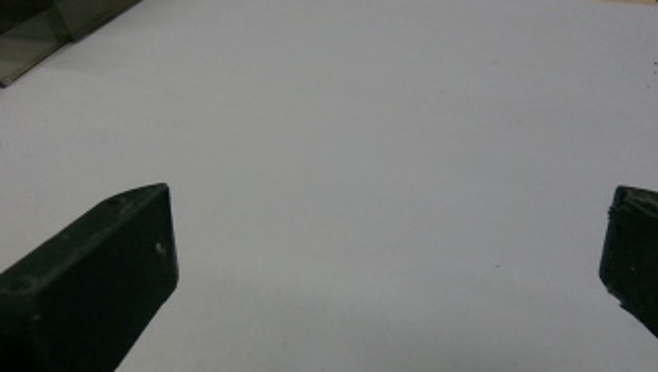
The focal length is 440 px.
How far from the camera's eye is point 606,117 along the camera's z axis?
0.24m

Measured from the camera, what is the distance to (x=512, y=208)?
20.2 centimetres

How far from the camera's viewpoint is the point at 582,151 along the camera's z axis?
0.733 feet

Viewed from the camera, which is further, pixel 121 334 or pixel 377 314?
pixel 377 314

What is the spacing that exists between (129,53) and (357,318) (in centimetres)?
29.3

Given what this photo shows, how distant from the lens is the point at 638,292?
8.2cm

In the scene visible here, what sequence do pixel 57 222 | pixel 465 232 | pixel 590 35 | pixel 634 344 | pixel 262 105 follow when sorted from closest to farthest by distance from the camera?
pixel 634 344, pixel 465 232, pixel 57 222, pixel 262 105, pixel 590 35

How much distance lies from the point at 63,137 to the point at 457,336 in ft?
0.84

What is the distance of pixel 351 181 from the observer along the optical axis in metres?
0.22

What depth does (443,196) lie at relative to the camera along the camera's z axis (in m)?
0.21

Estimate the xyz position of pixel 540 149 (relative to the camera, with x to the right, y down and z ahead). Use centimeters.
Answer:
(11.3, -1.9, 22.7)

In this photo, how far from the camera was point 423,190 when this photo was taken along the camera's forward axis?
21.5cm

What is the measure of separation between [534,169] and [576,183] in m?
0.02

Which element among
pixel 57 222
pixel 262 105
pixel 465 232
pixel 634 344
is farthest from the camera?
pixel 262 105

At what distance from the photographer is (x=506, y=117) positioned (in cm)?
24.9

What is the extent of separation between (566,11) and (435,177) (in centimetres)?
22.3

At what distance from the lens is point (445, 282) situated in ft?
0.58

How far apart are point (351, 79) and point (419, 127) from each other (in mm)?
69

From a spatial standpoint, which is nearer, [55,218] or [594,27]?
[55,218]

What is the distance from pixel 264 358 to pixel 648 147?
21.6 centimetres

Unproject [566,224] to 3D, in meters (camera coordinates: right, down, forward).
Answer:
(0.107, 0.017, 0.192)

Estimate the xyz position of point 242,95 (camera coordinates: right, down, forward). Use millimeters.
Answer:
(-57, -60, 290)
